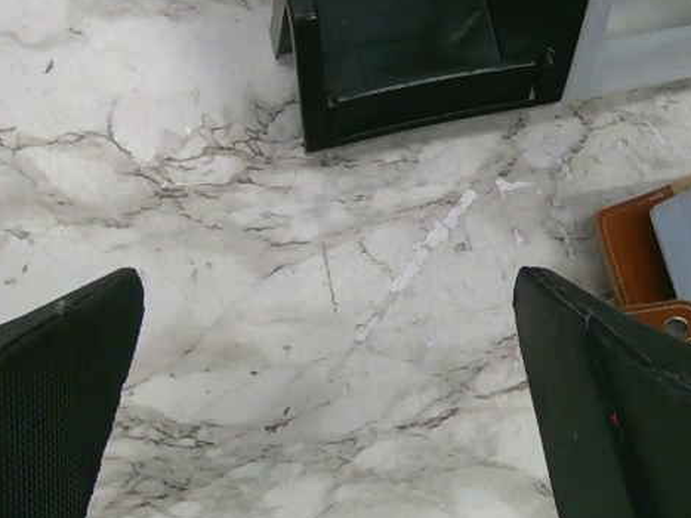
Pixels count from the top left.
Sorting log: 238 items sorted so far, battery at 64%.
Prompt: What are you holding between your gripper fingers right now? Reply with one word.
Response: Nothing

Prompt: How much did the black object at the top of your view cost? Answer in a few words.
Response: I can't tell its price.

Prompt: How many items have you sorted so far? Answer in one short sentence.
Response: I have sorted 238 items so far.

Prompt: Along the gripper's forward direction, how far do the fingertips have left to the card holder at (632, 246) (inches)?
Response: Approx. 3.4 inches.

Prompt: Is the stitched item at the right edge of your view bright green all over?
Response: No, the stitched item at the right edge is brown.

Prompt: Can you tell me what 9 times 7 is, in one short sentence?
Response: 9 times 7 is 63.

